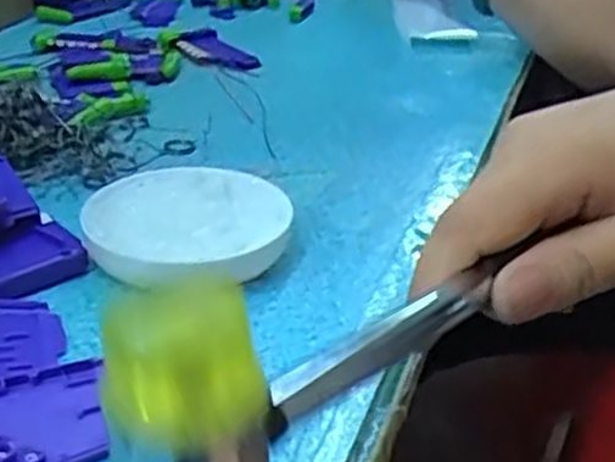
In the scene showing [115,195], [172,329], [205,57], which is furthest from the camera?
[205,57]

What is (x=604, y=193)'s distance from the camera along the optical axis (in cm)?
26.2

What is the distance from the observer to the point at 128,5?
79.0cm

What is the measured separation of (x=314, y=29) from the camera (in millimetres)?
740

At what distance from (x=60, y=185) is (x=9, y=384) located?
0.568 ft

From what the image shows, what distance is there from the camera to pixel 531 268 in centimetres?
26.1

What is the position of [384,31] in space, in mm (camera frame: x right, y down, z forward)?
(61, -162, 727)

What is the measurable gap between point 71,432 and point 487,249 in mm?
144

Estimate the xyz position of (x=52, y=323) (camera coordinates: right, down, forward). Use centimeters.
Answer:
(-10.0, 3.6, 32.6)

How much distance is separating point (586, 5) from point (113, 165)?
13.21 inches

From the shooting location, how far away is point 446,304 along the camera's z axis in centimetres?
24.9

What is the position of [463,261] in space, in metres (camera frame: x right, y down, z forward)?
(0.047, 0.010, 0.263)

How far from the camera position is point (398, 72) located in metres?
0.620

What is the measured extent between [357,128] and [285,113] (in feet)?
0.152

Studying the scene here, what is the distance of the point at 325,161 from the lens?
475 millimetres

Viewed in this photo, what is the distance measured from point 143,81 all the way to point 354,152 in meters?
0.184

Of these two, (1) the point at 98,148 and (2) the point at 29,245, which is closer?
(2) the point at 29,245

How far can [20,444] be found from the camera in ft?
0.848

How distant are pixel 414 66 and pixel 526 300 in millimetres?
408

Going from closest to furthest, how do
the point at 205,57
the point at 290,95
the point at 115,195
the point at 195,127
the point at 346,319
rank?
the point at 346,319 → the point at 115,195 → the point at 195,127 → the point at 290,95 → the point at 205,57

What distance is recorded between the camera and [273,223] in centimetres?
39.0

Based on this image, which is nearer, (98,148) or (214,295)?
(214,295)

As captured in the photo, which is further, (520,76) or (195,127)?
(520,76)
